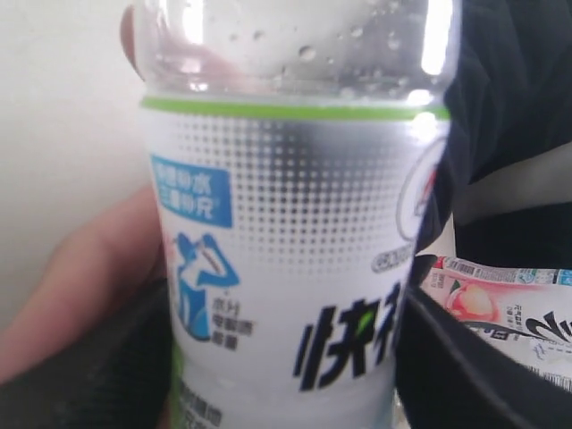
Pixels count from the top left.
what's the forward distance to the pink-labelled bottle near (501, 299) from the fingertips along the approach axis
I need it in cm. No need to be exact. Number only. 26
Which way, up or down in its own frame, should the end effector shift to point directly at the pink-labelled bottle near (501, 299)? down
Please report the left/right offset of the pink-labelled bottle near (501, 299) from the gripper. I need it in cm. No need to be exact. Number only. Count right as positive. +20
